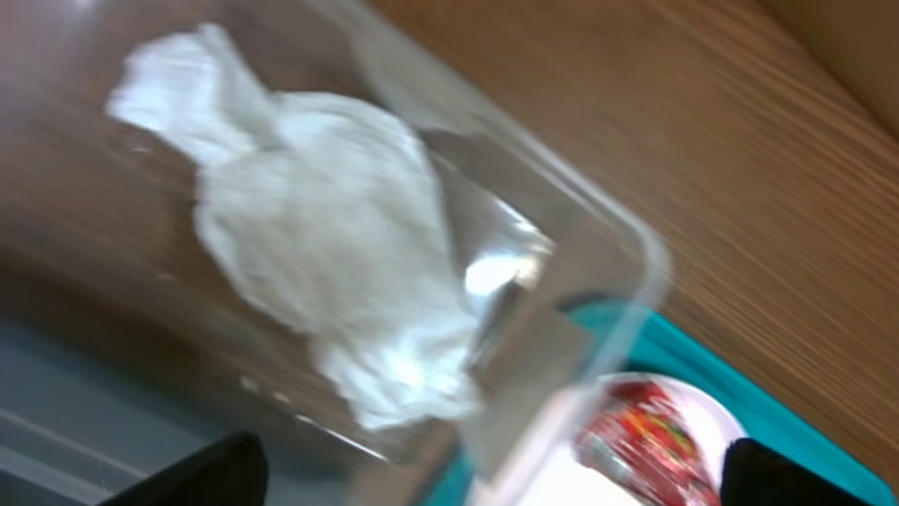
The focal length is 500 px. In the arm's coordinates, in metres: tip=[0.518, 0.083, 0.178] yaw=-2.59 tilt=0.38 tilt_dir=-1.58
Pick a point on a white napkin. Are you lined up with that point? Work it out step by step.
White napkin: at (321, 225)
Going straight down, the gripper lands at: (427, 306)
Gap right in the picture ≈ -0.049 m
Gap up in the picture ≈ 0.039 m
Picture right, in the arm's axes = (cos(yaw), sin(yaw)) = (cos(-2.59), sin(-2.59)) = (-0.852, -0.524)
Picture up, in the arm's axes = (-sin(yaw), cos(yaw)) = (0.524, -0.852)
Move = gap right × picture right + gap up × picture up = -0.049 × (-0.852, -0.524) + 0.039 × (0.524, -0.852) = (0.062, -0.008) m
Target = tip + move = (0.518, 0.083) + (0.062, -0.008) = (0.580, 0.075) m
Distance to move = √(0.062² + (-0.008)²) = 0.063 m
Lined up (within 0.02 m)? 0.063 ≥ 0.02, so no
